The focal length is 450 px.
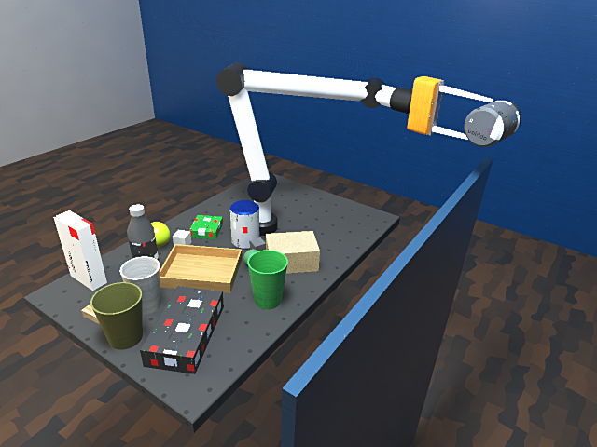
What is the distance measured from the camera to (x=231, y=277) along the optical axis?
1026 millimetres

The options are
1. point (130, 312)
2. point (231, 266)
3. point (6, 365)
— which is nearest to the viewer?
point (130, 312)

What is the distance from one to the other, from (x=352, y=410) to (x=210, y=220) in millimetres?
673

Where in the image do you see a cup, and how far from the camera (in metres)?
(268, 282), 0.932 metres

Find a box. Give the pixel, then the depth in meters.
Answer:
(296, 250), 1.073 meters

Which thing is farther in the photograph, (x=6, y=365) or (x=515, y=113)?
(x=6, y=365)

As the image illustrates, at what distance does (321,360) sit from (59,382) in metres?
1.78

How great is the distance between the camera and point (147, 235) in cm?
98.9

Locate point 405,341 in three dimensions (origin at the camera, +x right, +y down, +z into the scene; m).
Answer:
(0.226, 0.250, 0.952)

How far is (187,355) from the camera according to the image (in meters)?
0.81

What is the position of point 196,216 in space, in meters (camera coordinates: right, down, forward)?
(-0.297, -0.020, 1.308)

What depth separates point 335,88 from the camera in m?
1.12

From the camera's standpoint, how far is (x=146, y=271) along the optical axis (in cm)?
97.2

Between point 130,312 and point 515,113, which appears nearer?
point 130,312

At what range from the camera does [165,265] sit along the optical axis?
1065 millimetres

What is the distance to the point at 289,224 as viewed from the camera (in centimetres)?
128.6

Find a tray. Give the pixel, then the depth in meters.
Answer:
[201, 267], 1.098 meters

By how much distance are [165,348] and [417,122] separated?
0.76m

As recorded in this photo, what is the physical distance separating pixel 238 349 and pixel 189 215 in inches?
21.38

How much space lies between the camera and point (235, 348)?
34.89 inches
